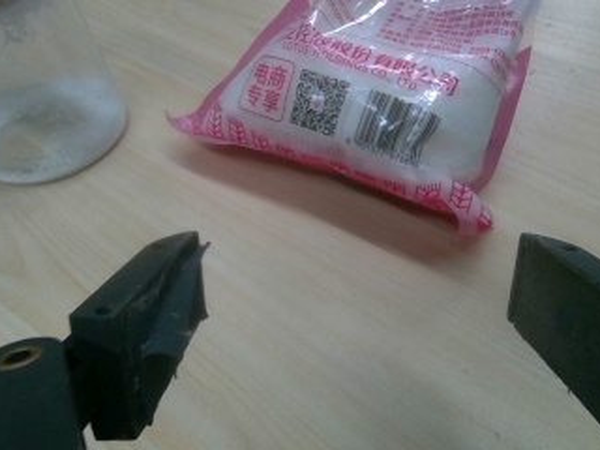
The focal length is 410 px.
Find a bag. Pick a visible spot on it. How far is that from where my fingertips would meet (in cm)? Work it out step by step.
Where the fingertips would meet: at (350, 248), depth ≈ 11.2 cm
Bag: at (381, 85), depth ≈ 15.2 cm
Ahead = object depth − fingertip depth = 15.2 − 11.2 = 4.0 cm
Right of the fingertips ≈ 1.5 cm
Down from the fingertips ≈ -5.9 cm
Distance = √(ahead² + right² + down²) = √(4.0² + 1.5² + (-5.9)²) = 7.3 cm
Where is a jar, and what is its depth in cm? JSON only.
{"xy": [25, 92], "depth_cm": 18.5}
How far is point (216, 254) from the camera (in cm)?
17.3
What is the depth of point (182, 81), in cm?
24.6
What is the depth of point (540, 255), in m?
0.084
